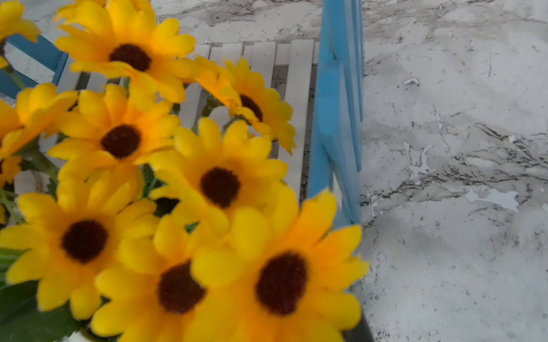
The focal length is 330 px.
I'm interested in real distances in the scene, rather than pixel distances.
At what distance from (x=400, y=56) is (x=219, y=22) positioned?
6.98 inches

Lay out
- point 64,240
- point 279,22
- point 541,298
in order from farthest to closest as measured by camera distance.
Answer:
point 279,22, point 541,298, point 64,240

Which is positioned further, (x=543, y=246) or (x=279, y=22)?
(x=279, y=22)

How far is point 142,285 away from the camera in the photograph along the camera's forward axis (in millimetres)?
87

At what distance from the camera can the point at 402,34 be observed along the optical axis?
0.861 ft

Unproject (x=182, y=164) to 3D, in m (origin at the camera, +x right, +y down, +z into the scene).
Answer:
(-0.026, -0.002, 0.100)

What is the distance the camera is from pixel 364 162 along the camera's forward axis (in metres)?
0.245

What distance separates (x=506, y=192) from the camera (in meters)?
0.213

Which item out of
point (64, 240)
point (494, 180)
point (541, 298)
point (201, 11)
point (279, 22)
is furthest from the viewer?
point (201, 11)

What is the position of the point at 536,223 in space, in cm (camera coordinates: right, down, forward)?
(17.2, 3.2, 20.3)

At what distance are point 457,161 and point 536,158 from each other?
5.2 centimetres

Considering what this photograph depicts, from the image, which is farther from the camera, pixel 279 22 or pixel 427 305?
pixel 279 22

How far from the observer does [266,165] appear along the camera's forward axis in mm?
104

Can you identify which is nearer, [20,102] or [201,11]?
[20,102]

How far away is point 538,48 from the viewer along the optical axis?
229 mm

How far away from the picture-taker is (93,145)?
0.386 ft

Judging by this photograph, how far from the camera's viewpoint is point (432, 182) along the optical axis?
0.228m

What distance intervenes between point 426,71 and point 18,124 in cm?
25.3

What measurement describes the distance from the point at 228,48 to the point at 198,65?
0.640 feet

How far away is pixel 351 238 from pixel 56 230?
0.081m

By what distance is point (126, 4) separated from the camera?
0.379 ft

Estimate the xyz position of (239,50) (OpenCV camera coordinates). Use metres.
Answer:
(-0.031, -0.105, 0.299)

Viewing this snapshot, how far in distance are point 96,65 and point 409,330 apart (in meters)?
0.216
